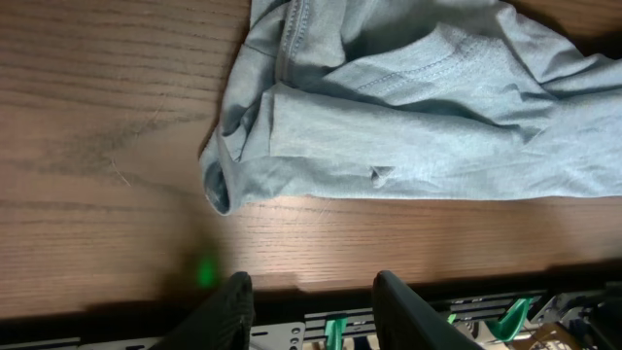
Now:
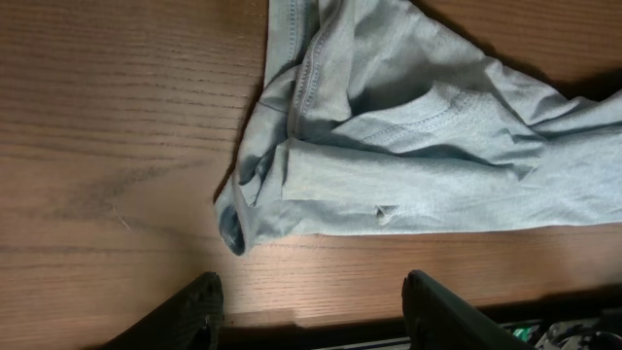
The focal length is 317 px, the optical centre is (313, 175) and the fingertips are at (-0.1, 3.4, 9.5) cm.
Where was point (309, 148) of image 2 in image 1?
[297, 94]
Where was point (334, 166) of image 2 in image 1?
[325, 117]
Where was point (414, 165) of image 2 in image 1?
[412, 120]
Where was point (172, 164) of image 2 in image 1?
[173, 117]
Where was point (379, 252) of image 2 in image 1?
[386, 217]
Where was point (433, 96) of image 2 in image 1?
[437, 38]
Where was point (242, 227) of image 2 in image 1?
[227, 183]
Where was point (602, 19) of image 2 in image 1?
out of view
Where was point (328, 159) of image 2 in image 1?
[318, 108]
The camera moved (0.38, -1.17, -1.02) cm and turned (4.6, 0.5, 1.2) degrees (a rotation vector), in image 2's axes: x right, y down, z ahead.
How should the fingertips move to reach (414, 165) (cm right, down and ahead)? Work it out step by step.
Same point in image 1: (412, 120)
Lens distortion: too large to triangulate
Depth by eye ≈ 23.0 cm
Right of the camera = (x - centre x) × depth / focal length = (414 - 313) × 23.0 / 317 = 7.3 cm
Down from the camera = (y - centre y) × depth / focal length = (165 - 175) × 23.0 / 317 = -0.7 cm
From the fingertips = (right, down, depth) - fingertips = (7.3, -0.7, 23.0) - (-0.1, 3.4, 9.5) = (7.4, -4.1, 13.5) cm
Between the fingers? no
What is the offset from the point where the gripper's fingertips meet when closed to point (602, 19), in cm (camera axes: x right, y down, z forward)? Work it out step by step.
Same point in image 1: out of view, so can't triangulate
Depth by eye ≈ 20.8 cm
Right of the camera ≈ 19.1 cm
Down from the camera ≈ -10.3 cm
From the fingertips = (right, down, depth) - fingertips = (19.1, -10.3, 20.8) - (-0.1, 3.4, 9.5) = (19.2, -13.7, 11.3) cm
Between the fingers? no
